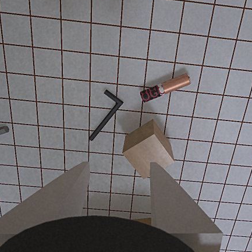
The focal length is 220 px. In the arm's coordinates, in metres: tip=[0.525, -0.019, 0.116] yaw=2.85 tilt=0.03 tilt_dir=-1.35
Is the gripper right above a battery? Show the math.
Battery: at (165, 88)
Going straight down, the gripper lands at: (131, 101)
Gap right in the image: about 0.029 m
Gap up in the image: about 0.016 m
Image right, in the arm's axes = (cos(yaw), sin(yaw)) = (cos(2.85), sin(2.85)) = (-0.958, 0.287)
Image up, in the arm's axes = (-sin(yaw), cos(yaw)) = (-0.287, -0.958)
Move = gap right * image right + gap up * image up = 0.029 * (-0.958, 0.287) + 0.016 * (-0.287, -0.958) = (-0.032, -0.007) m
Target = tip + move = (0.525, -0.019) + (-0.032, -0.007) = (0.493, -0.026) m
Distance to move = sqrt((-0.032)^2 + (-0.007)^2) = 0.033 m
Lined up (within 0.02 m)? 0.033 >= 0.02, so no
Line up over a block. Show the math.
Block: at (147, 148)
Going straight down, the gripper lands at: (131, 101)
Gap right in the image: about 0.015 m
Gap up in the image: about -0.031 m
Image right, in the arm's axes = (cos(yaw), sin(yaw)) = (cos(2.85), sin(2.85)) = (-0.958, 0.287)
Image up, in the arm's axes = (-sin(yaw), cos(yaw)) = (-0.287, -0.958)
Move = gap right * image right + gap up * image up = 0.015 * (-0.958, 0.287) + (-0.031) * (-0.287, -0.958) = (-0.005, 0.034) m
Target = tip + move = (0.525, -0.019) + (-0.005, 0.034) = (0.520, 0.015) m
Distance to move = sqrt((-0.005)^2 + 0.034^2) = 0.034 m
Lined up before moving (within 0.02 m)? 0.034 >= 0.02, so no
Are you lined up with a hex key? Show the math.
Hex key: at (109, 115)
Going straight down, the gripper lands at: (131, 101)
Gap right in the image: about -0.021 m
Gap up in the image: about -0.013 m
Image right, in the arm's axes = (cos(yaw), sin(yaw)) = (cos(2.85), sin(2.85)) = (-0.958, 0.287)
Image up, in the arm's axes = (-sin(yaw), cos(yaw)) = (-0.287, -0.958)
Move = gap right * image right + gap up * image up = -0.021 * (-0.958, 0.287) + (-0.013) * (-0.287, -0.958) = (0.024, 0.006) m
Target = tip + move = (0.525, -0.019) + (0.024, 0.006) = (0.549, -0.013) m
Distance to move = sqrt(0.024^2 + 0.006^2) = 0.025 m
Lined up (within 0.02 m)? 0.025 >= 0.02, so no
